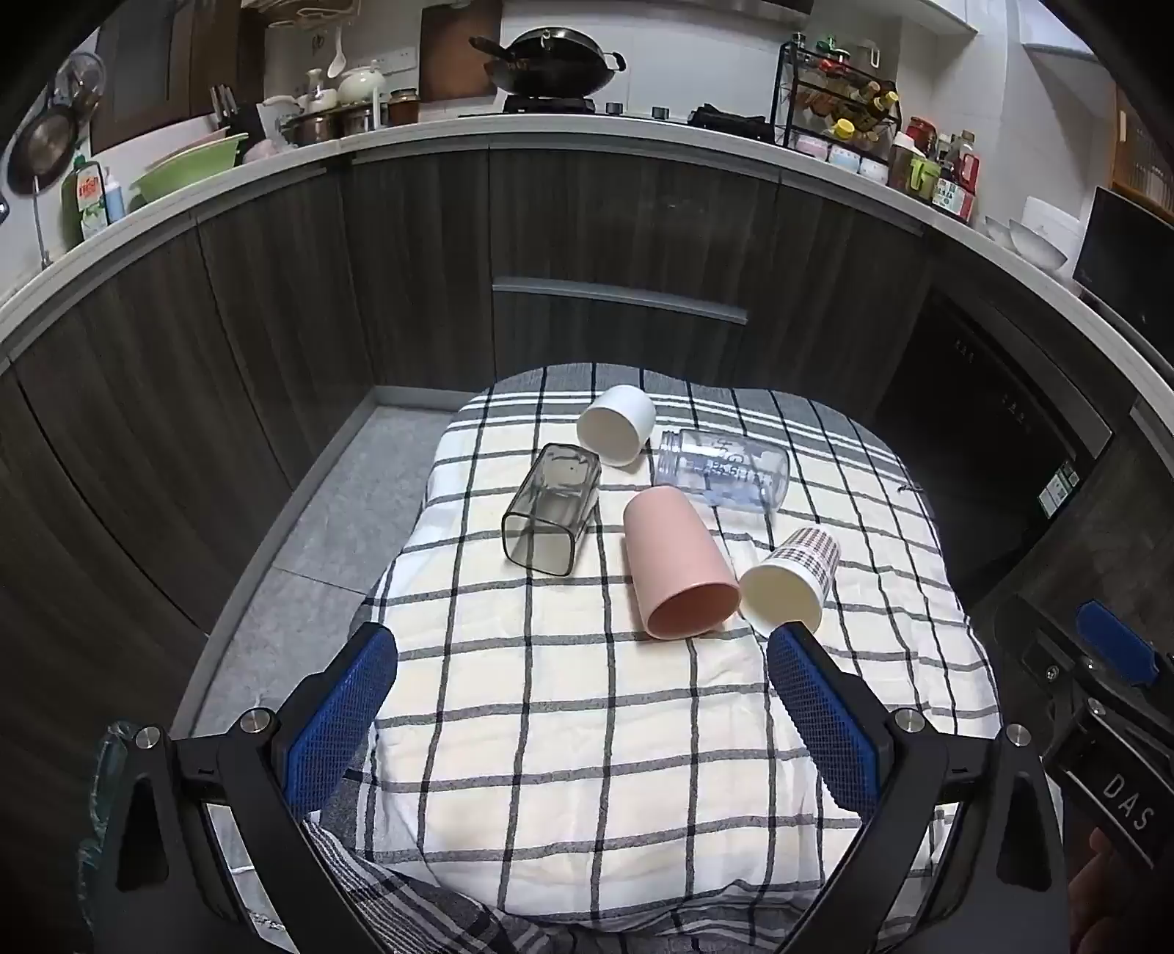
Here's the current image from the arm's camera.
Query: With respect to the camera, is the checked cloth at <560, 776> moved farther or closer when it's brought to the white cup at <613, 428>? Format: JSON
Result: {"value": "farther"}
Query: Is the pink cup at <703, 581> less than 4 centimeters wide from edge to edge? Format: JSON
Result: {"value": false}
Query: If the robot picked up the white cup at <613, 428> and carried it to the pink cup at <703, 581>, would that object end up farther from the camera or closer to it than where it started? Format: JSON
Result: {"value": "closer"}
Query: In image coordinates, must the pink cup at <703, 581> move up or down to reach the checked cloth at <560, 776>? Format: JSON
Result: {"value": "down"}
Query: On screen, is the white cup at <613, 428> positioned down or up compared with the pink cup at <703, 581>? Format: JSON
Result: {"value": "up"}
